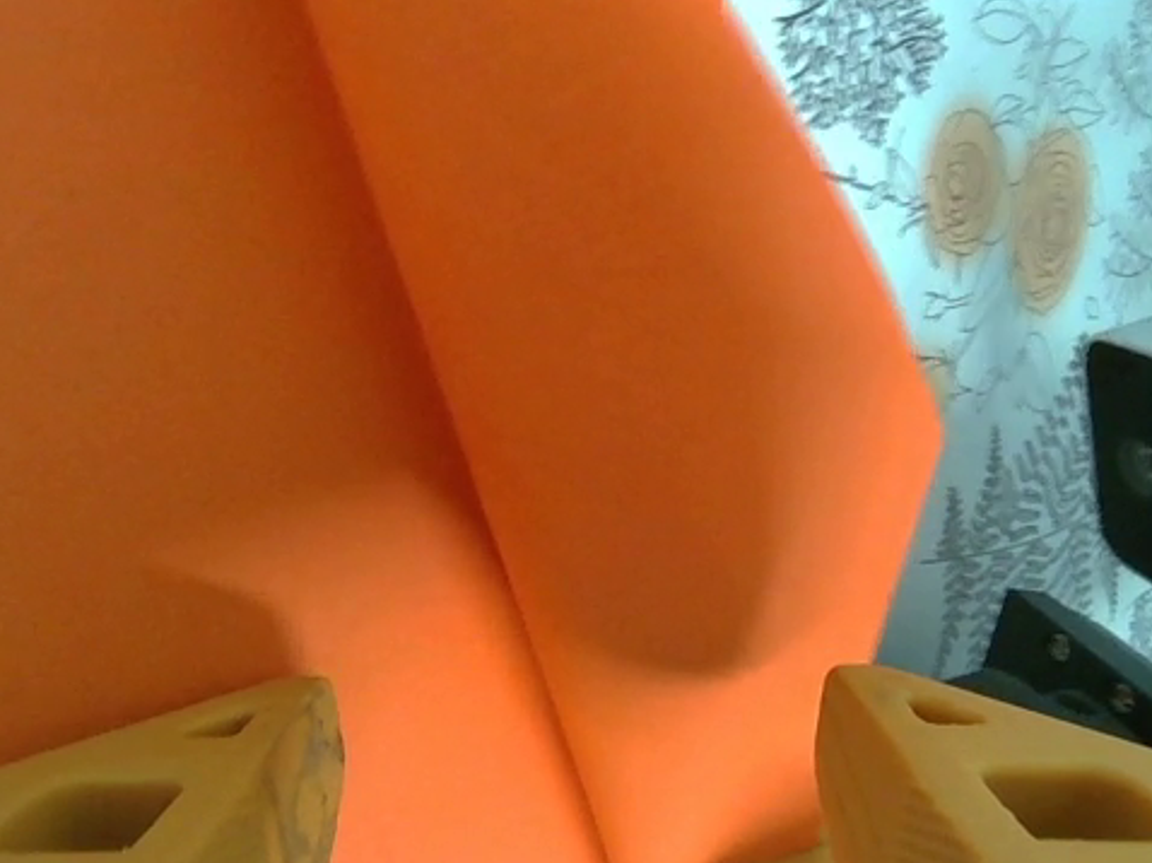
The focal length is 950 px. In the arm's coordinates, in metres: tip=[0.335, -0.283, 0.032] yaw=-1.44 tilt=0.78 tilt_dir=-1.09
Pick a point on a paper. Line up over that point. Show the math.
Paper: at (280, 220)
Where the gripper would land: (454, 644)
Offset right in the picture ≈ -0.017 m
Offset up in the picture ≈ 0.049 m
Picture right, in the arm's axes = (cos(yaw), sin(yaw)) = (cos(-1.44), sin(-1.44)) = (0.130, -0.991)
Picture up, in the arm's axes = (-sin(yaw), cos(yaw)) = (0.991, 0.130)
Move = offset right × picture right + offset up × picture up = -0.017 × (0.130, -0.991) + 0.049 × (0.991, 0.130) = (0.046, 0.023) m
New position = tip + move = (0.335, -0.283) + (0.046, 0.023) = (0.381, -0.260) m
Distance to move = √(0.046² + 0.023²) = 0.051 m
Lined up already (within 0.02 m)? 0.051 ≥ 0.02, so no
